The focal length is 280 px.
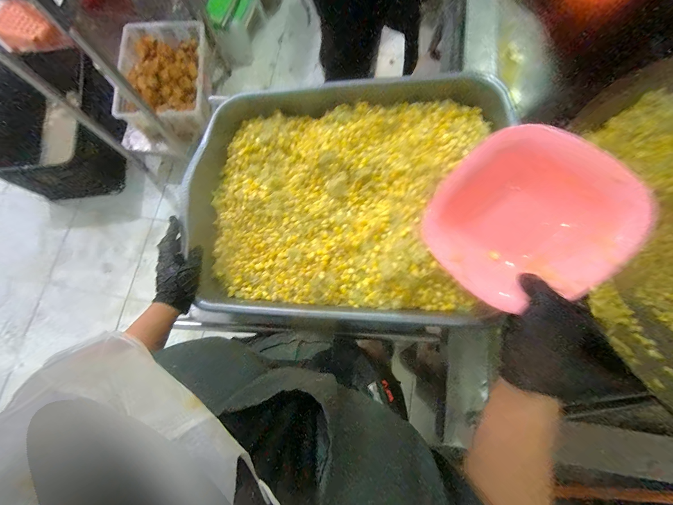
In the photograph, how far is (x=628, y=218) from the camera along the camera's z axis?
0.257 m

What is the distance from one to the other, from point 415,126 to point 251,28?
1879 millimetres

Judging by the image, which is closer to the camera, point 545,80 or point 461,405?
point 461,405

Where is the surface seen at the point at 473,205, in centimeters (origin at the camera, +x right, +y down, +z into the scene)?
(16.5, -5.6, 34.0)

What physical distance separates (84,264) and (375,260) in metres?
1.729

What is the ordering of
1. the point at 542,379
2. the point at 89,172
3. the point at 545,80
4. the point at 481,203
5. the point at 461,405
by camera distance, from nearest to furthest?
the point at 481,203 → the point at 542,379 → the point at 461,405 → the point at 545,80 → the point at 89,172

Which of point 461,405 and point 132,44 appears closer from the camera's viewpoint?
point 461,405

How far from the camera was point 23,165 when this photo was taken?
51.26 inches

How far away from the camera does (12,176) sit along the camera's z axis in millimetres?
1312

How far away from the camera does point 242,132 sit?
610mm

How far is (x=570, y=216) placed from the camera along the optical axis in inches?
11.42

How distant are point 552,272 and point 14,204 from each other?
2288 mm

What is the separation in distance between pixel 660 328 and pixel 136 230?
1896mm

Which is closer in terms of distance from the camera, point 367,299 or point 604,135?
point 367,299

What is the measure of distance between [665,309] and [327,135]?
737mm

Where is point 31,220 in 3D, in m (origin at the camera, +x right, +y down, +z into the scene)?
(-1.600, -0.167, 1.487)

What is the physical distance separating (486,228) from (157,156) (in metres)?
1.582

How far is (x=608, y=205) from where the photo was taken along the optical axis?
268mm

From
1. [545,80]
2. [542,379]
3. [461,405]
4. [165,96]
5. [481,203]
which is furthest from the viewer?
[165,96]

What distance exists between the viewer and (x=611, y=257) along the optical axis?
10.36 inches

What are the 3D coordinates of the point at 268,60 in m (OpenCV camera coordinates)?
(-0.439, -1.245, 1.841)

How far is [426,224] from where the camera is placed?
0.358 m

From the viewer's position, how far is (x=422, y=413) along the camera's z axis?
0.513 meters
